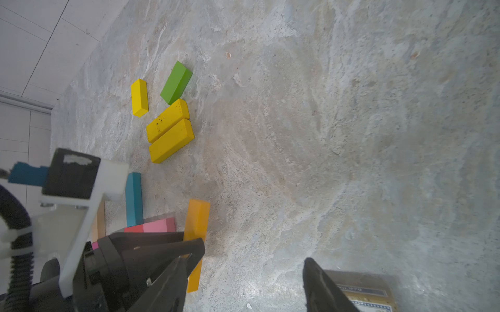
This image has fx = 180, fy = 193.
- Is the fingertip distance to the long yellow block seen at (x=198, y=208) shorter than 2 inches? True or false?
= False.
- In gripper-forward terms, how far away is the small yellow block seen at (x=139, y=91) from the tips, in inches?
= 11
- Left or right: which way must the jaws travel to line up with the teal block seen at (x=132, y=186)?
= left
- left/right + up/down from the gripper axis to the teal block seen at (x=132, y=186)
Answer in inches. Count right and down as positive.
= (-8, 3)
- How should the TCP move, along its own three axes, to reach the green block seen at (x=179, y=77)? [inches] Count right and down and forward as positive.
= (-4, -3, 9)
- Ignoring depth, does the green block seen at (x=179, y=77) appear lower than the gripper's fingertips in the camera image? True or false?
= False.
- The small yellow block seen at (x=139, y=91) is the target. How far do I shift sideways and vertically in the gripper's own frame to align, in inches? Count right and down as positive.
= (-8, -2)
